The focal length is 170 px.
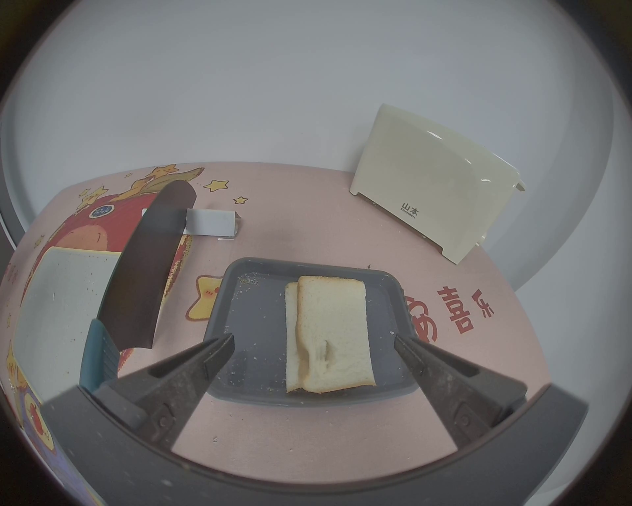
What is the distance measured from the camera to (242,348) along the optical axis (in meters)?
0.11

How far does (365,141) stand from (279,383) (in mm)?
427

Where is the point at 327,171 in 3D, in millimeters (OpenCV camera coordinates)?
(26, -182, 359)

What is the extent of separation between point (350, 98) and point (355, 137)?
85 millimetres

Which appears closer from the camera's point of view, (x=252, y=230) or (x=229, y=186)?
(x=252, y=230)

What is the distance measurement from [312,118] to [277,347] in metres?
0.37

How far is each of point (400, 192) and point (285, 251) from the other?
193 millimetres

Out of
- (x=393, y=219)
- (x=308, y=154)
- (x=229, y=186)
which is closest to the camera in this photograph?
(x=229, y=186)

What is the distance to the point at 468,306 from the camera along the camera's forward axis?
0.17 meters

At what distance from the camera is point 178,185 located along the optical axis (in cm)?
12.4

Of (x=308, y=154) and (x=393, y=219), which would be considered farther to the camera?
(x=308, y=154)

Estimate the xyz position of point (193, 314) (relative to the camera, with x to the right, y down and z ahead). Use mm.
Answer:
(-99, 50, 114)

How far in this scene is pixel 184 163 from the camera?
293 millimetres

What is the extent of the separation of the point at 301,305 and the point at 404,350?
72 millimetres

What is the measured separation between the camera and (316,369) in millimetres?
90

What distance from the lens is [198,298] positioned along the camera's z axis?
12.5 cm

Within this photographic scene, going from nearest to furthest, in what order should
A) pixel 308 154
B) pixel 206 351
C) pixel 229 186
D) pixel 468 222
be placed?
pixel 206 351
pixel 468 222
pixel 229 186
pixel 308 154

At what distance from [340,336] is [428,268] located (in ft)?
0.55

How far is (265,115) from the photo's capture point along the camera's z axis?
0.26 m

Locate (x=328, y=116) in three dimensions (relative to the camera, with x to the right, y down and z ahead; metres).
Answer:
(0.025, -0.270, 0.283)

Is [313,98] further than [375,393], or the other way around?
[313,98]

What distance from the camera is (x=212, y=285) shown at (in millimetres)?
135

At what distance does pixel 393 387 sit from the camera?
0.320 ft
